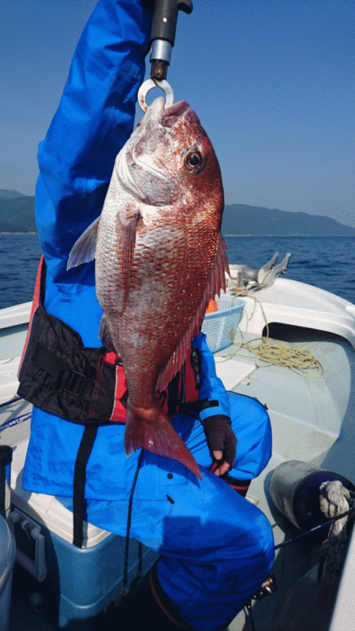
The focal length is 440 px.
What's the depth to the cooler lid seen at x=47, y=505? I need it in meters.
The camera is 1.19m from the cooler lid seen at x=47, y=505.
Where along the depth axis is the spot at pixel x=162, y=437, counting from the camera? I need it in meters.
It's 1.05m away.
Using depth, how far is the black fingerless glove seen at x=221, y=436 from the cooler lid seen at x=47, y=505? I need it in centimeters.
Close to 52cm.
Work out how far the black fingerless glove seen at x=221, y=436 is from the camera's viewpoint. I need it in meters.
1.30m, roughly.
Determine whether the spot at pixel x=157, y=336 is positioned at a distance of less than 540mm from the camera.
no
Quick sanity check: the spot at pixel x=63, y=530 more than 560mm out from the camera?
yes
